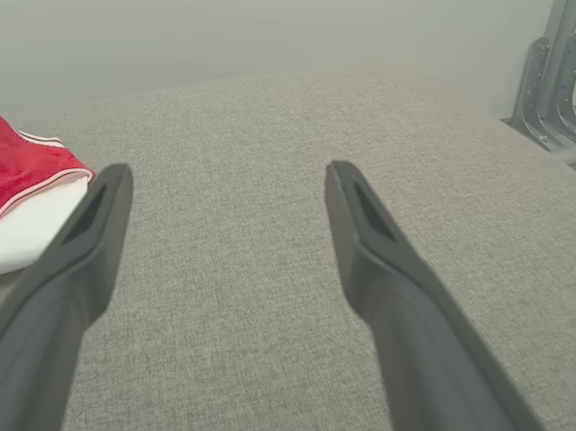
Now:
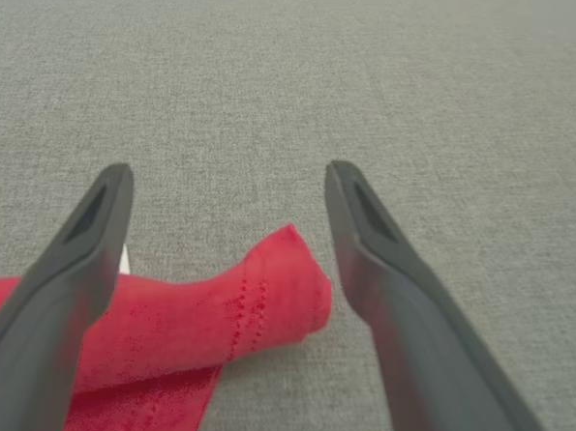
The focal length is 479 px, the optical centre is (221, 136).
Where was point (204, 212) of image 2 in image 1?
hidden
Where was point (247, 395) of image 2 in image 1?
[93, 338]
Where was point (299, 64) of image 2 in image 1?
[153, 141]
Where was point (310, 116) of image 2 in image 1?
[154, 174]
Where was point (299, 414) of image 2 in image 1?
[124, 342]
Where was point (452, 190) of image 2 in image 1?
[240, 208]
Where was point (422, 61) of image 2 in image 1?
[240, 128]
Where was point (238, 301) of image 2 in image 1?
hidden
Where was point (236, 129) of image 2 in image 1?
hidden
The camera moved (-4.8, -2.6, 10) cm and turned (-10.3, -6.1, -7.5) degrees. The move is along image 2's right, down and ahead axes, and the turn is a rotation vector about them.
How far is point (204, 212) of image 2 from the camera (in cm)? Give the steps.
Same point in image 1: hidden, so can't triangulate
Depth ≈ 17.1 cm
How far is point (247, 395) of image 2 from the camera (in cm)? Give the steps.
Same point in image 1: (93, 338)
Lens distortion: small
Without the rotation = (93, 338) rotated by (10.3, 6.1, 7.5) degrees = (134, 226)
Disparity in y = 226 − 395 = -169 px
Pixels from centre = 226 − 136 = 90 px
Depth = (focal length × move down − pixels from centre × move ahead) ÷ disparity = (479 × (-2.6) − 90 × 10) ÷ (-169) = (-1245.4 − 900) ÷ (-169) = -2145.4 ÷ (-169) = 12.7 cm
